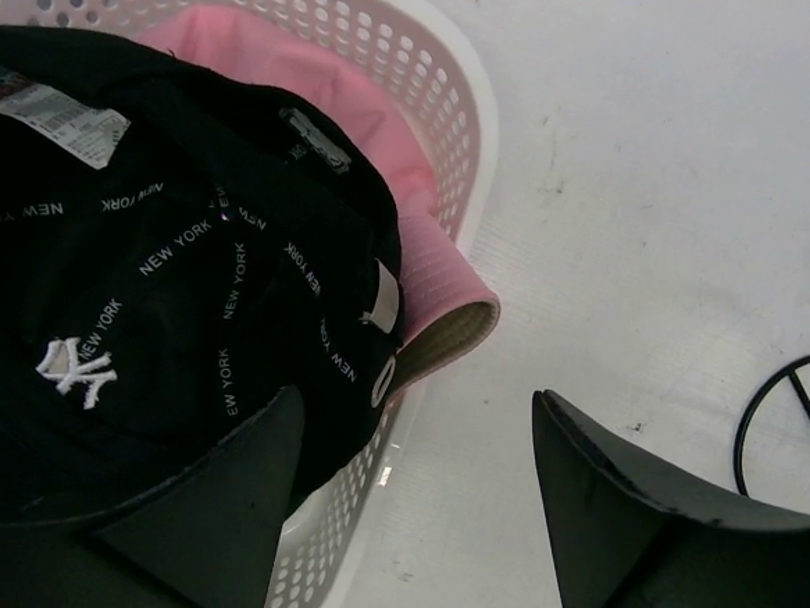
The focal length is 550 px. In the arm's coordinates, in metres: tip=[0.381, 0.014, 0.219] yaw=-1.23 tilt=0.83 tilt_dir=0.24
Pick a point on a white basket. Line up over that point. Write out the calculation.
White basket: pixel (399, 36)
Where the gripper would land: (405, 359)
Offset right in the image ≈ -0.003 m
Offset up in the image ≈ 0.154 m
Image right, in the arm's axes = (cos(yaw), sin(yaw)) = (cos(-1.23), sin(-1.23)) = (0.334, -0.942)
Image up, in the arm's axes = (-sin(yaw), cos(yaw)) = (0.942, 0.334)
Move = offset right * image right + offset up * image up = -0.003 * (0.334, -0.942) + 0.154 * (0.942, 0.334) = (0.144, 0.054) m
Target = tip + move = (0.381, 0.014) + (0.144, 0.054) = (0.525, 0.068) m
Length of the move = sqrt(0.144^2 + 0.054^2) = 0.154 m
Lined up before the move (within 0.02 m)? 0.154 >= 0.02, so no
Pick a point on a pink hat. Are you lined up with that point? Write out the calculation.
Pink hat: pixel (450, 306)
Where the gripper would land: (405, 359)
Offset right in the image ≈ 0.015 m
Offset up in the image ≈ 0.024 m
Image right, in the arm's axes = (cos(yaw), sin(yaw)) = (cos(-1.23), sin(-1.23)) = (0.334, -0.942)
Image up, in the arm's axes = (-sin(yaw), cos(yaw)) = (0.942, 0.334)
Move = offset right * image right + offset up * image up = 0.015 * (0.334, -0.942) + 0.024 * (0.942, 0.334) = (0.028, -0.006) m
Target = tip + move = (0.381, 0.014) + (0.028, -0.006) = (0.409, 0.008) m
Length of the move = sqrt(0.028^2 + (-0.006)^2) = 0.029 m
Lined up (within 0.02 m)? 0.029 >= 0.02, so no
